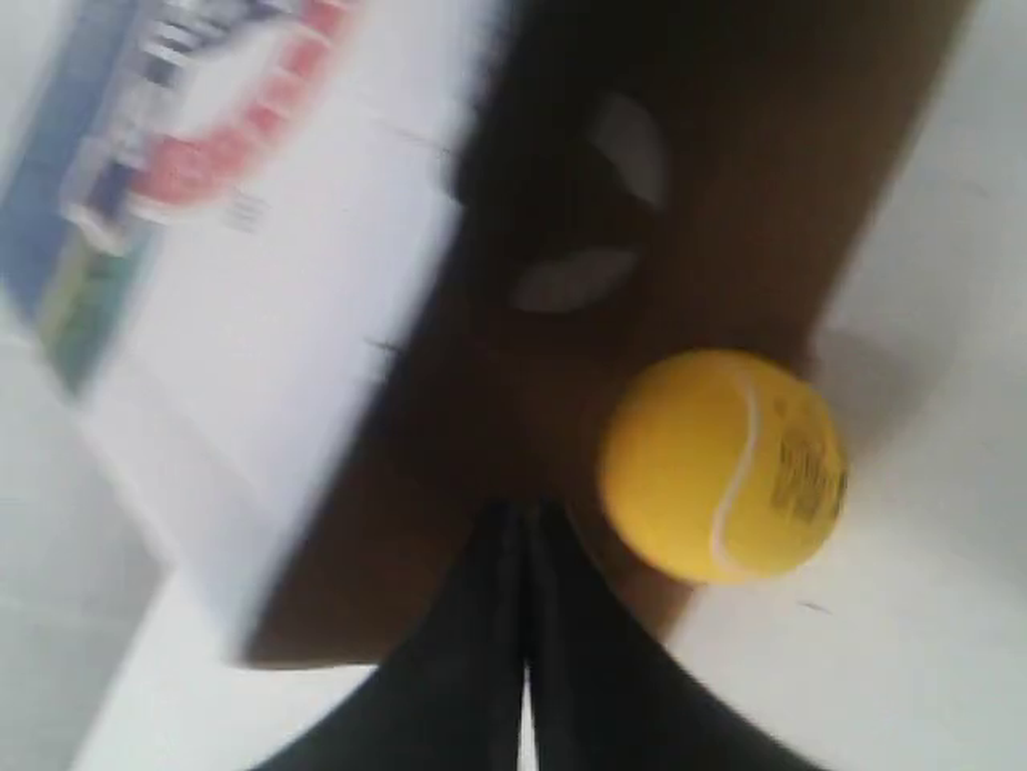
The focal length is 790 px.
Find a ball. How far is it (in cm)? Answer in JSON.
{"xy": [722, 466], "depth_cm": 17.2}
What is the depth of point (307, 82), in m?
0.173
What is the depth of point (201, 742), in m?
0.347
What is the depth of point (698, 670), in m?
0.225
